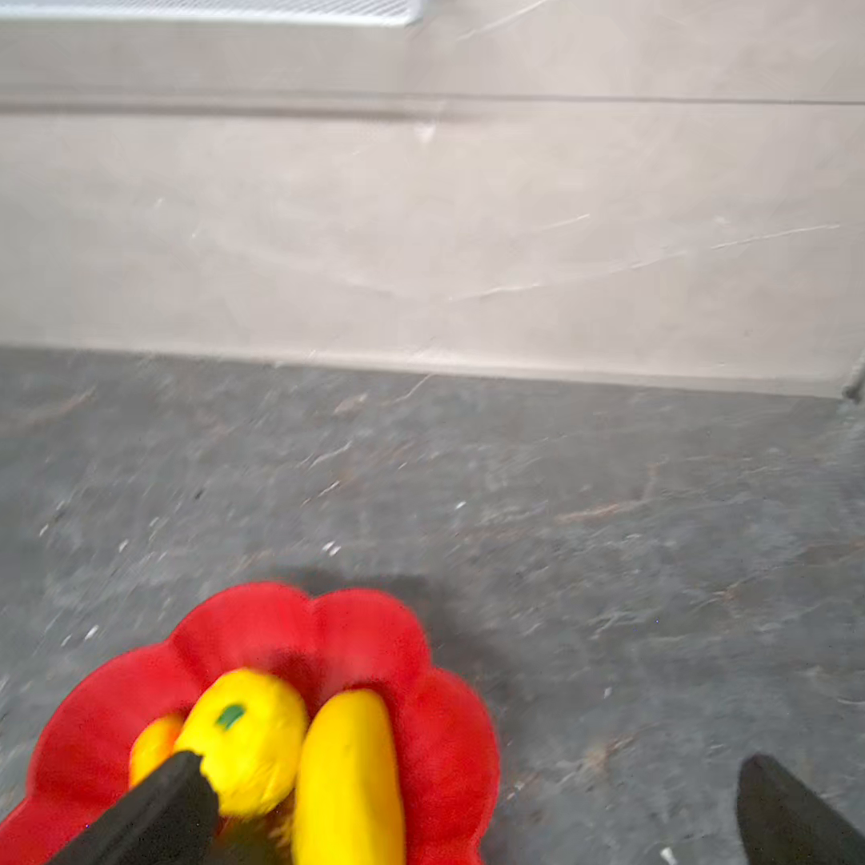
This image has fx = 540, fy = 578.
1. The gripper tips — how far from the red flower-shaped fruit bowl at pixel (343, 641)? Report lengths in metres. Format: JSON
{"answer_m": 0.265}
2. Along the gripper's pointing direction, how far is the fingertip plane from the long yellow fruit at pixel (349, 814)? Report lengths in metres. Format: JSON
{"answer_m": 0.097}
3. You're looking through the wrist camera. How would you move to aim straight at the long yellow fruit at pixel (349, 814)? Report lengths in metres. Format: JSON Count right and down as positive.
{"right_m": -0.062, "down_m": 0.165}
